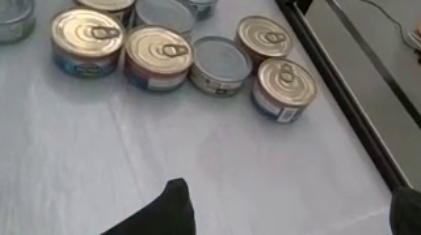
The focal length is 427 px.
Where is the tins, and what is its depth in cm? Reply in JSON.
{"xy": [151, 24], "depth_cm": 55.4}
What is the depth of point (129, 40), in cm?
52.3
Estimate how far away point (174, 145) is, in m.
0.504
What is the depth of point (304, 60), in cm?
68.5
